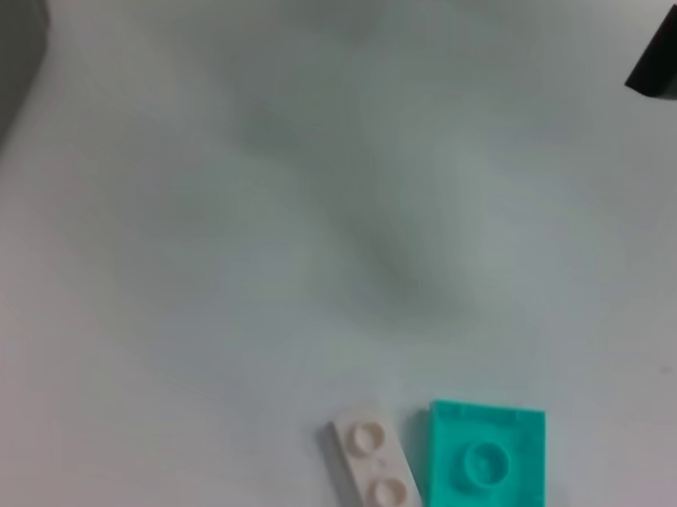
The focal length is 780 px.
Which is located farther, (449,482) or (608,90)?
(608,90)

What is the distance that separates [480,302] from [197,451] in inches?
3.73

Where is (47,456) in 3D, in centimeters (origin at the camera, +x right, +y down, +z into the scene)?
(-8.1, 5.6, 21.7)

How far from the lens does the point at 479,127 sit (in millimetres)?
255

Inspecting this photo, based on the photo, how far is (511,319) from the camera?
0.240m

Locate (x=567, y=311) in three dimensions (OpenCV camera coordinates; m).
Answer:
(0.070, 0.018, 0.243)

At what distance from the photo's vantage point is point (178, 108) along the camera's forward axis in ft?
0.810

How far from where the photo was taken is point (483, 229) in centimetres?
24.7

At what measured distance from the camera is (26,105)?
24.1 centimetres

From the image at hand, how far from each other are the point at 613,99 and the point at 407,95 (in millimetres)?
69

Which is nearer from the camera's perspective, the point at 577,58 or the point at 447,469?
the point at 447,469

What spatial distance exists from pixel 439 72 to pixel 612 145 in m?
0.061

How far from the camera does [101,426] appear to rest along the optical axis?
22.0 cm

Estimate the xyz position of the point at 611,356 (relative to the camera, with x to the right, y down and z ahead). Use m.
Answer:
(0.082, 0.031, 0.241)

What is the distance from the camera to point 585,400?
0.776 ft

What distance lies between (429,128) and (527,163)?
0.110 feet

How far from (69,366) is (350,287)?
85mm

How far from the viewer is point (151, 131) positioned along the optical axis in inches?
9.61

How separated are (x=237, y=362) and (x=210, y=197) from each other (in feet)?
0.170

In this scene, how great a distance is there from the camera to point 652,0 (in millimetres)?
273
